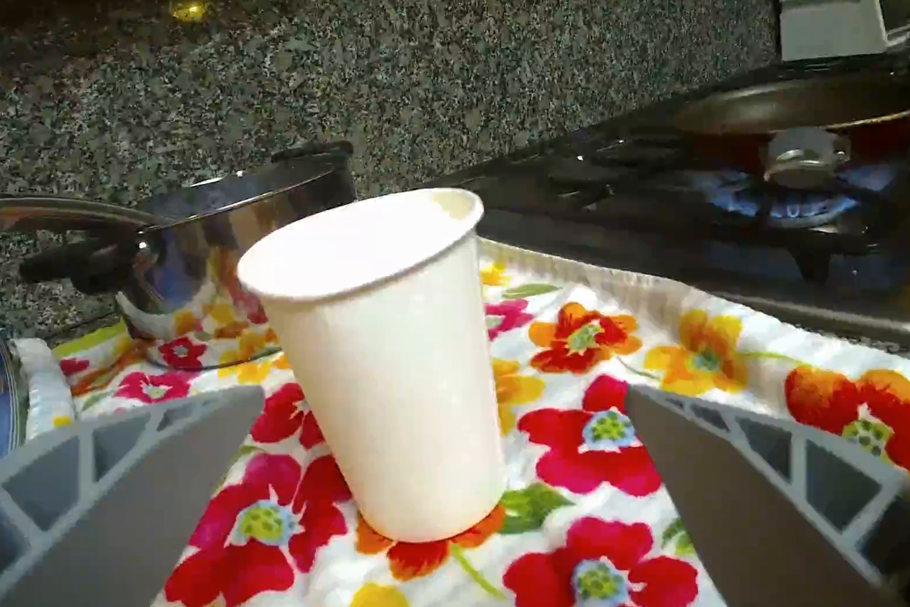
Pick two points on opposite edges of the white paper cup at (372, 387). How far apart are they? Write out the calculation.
True size ~ 12.2 cm
Edges: (356, 201), (385, 535)
Size in the image = sqrt((385 - 356)**2 + (535 - 201)**2) = 335 px
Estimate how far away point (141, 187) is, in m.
0.551
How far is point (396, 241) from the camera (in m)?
0.213
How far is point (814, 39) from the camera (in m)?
1.063
